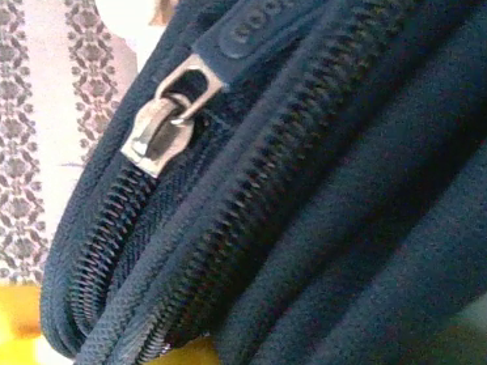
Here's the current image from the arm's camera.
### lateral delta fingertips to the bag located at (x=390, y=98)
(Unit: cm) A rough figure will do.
Should be 2 cm to the right.

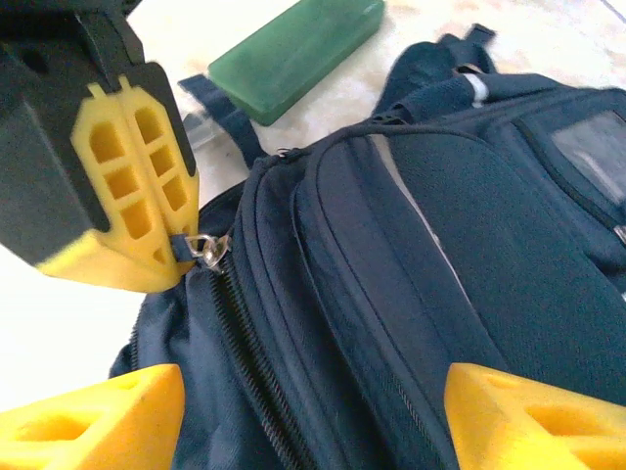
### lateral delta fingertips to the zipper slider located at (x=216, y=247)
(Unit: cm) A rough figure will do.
Should be 3 cm to the left.

